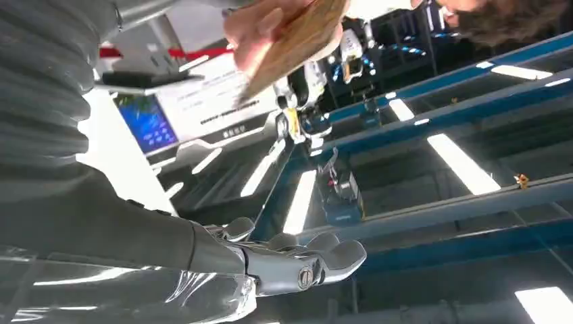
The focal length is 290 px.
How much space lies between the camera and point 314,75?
6.413ft

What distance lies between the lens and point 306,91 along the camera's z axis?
196.0cm

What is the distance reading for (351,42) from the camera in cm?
382.7
